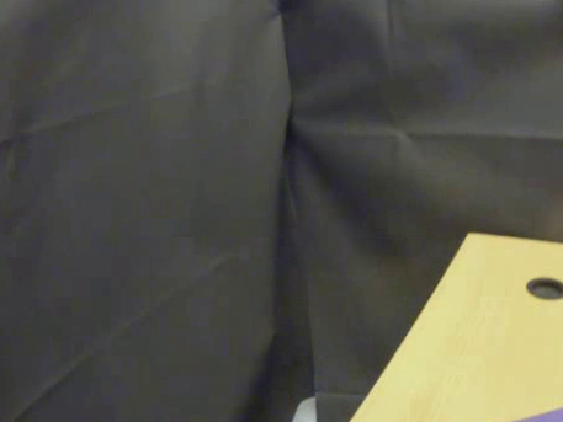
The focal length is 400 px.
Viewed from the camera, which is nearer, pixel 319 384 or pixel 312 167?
pixel 312 167

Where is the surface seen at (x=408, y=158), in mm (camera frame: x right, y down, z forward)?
(254, -129, 775)

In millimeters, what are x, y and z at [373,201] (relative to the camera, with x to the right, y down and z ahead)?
(205, -27, 866)

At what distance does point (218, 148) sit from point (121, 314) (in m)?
0.42

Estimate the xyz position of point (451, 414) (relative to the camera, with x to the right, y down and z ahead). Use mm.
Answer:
(149, 212, 291)

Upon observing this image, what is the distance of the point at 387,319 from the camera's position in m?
0.95

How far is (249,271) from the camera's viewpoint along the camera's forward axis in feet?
2.97

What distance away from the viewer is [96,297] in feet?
2.08

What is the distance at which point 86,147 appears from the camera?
61.6 centimetres

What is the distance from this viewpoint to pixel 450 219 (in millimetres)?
745

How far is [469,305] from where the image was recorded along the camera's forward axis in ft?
1.51

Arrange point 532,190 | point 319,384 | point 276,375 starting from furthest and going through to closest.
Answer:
1. point 319,384
2. point 276,375
3. point 532,190

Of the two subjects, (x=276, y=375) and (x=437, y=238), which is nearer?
(x=437, y=238)

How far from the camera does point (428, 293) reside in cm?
83.5

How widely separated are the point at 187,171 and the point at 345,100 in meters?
0.38

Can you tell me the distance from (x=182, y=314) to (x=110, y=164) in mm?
362

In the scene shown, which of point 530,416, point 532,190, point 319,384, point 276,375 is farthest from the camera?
point 319,384

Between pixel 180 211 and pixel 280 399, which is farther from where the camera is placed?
pixel 280 399

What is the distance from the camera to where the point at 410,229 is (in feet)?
2.69

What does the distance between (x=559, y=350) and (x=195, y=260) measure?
674 mm

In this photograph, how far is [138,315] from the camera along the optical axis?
691 mm

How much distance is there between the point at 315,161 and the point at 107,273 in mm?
550

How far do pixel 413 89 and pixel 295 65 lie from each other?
0.32 metres
